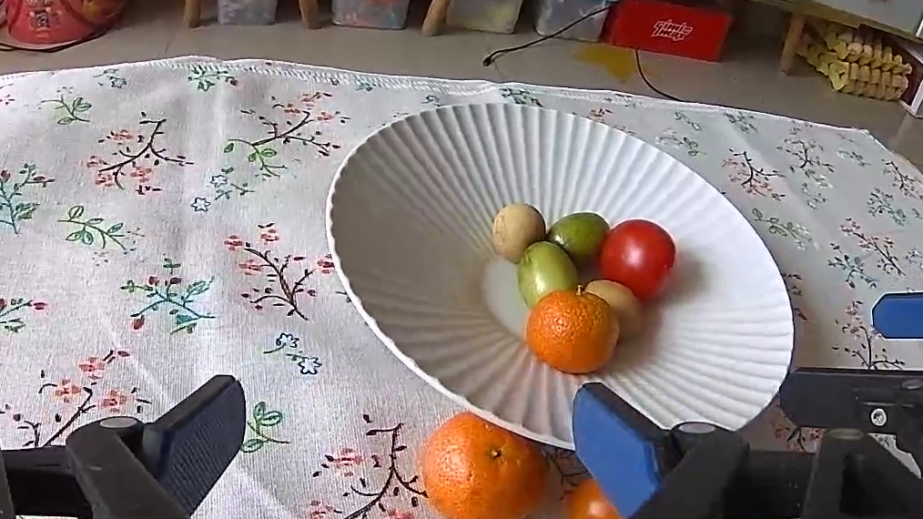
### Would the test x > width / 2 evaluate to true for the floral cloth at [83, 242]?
no

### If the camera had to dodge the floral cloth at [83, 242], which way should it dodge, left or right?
right

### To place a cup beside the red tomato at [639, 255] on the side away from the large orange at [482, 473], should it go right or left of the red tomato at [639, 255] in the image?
right

